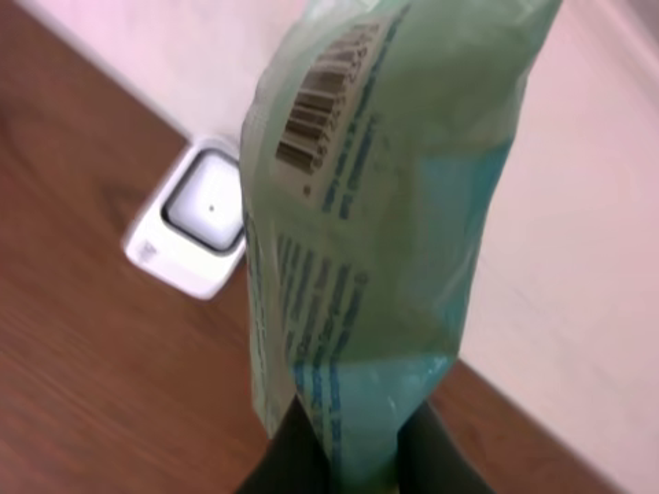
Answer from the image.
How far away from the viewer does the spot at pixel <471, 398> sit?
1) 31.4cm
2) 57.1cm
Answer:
2)
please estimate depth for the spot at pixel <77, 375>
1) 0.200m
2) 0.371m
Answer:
2)
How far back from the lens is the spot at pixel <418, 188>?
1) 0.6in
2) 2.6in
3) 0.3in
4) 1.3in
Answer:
2)
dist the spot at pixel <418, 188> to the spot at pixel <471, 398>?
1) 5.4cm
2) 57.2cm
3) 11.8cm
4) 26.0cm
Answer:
2)
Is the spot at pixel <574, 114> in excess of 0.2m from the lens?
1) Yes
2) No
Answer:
1)
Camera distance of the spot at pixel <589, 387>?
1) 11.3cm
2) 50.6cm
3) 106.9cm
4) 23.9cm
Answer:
2)
